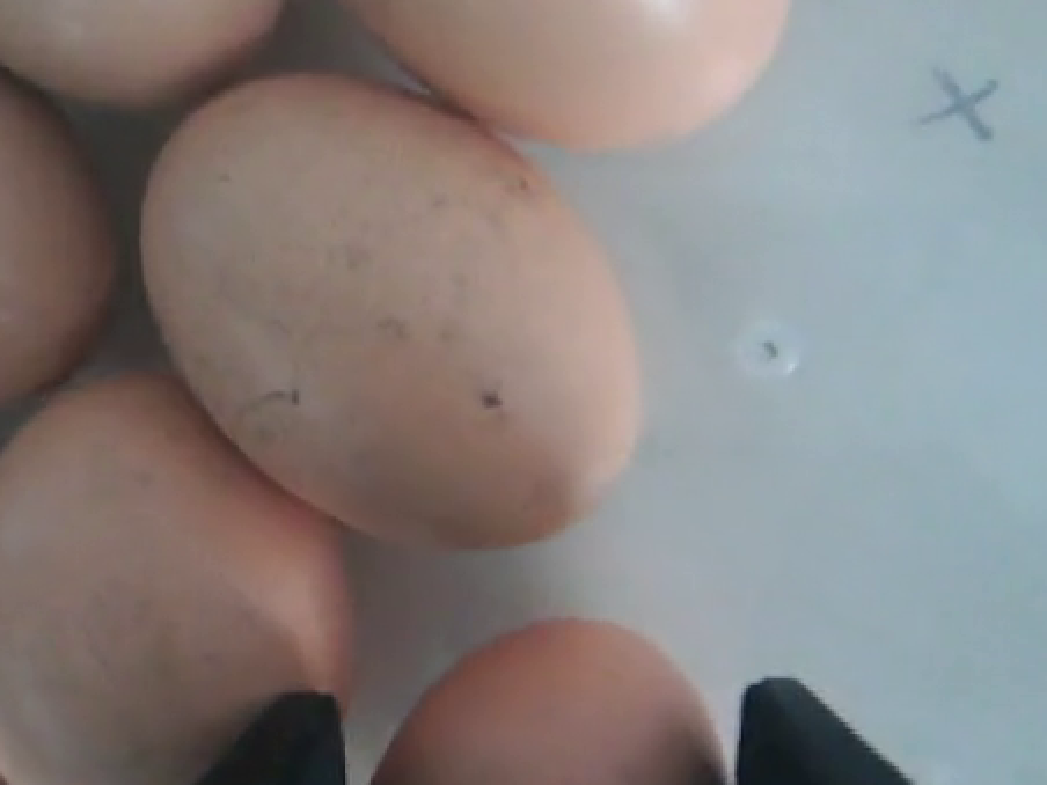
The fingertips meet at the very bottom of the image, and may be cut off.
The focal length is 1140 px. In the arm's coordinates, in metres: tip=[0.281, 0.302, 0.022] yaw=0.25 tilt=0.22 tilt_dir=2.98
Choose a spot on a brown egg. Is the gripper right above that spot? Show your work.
Brown egg: pixel (385, 304)
Spot straight below the gripper: (539, 775)
Gap right in the picture ~ -0.015 m
Gap up in the picture ~ 0.049 m
Picture right, in the arm's axes = (cos(yaw), sin(yaw)) = (cos(0.25), sin(0.25)) = (0.969, 0.247)
Picture up, in the arm's axes = (-sin(yaw), cos(yaw)) = (-0.247, 0.969)
Move = gap right * picture right + gap up * picture up = -0.015 * (0.969, 0.247) + 0.049 * (-0.247, 0.969) = (-0.027, 0.044) m
New position = tip + move = (0.281, 0.302) + (-0.027, 0.044) = (0.254, 0.346) m
Distance to move = sqrt((-0.027)**2 + 0.044**2) = 0.052 m
Lined up (within 0.02 m)? 0.052 >= 0.02, so no
